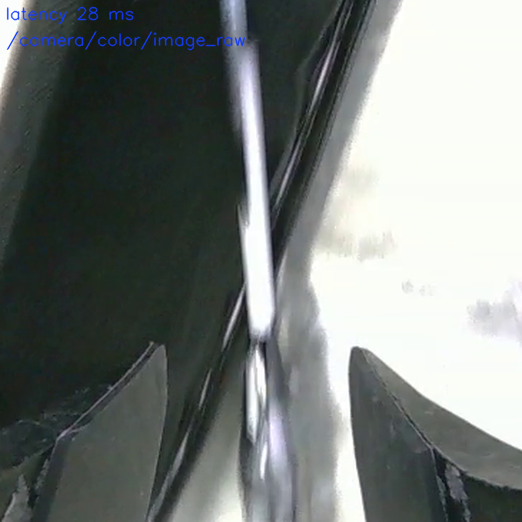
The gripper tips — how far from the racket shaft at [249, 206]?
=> 4.9cm.
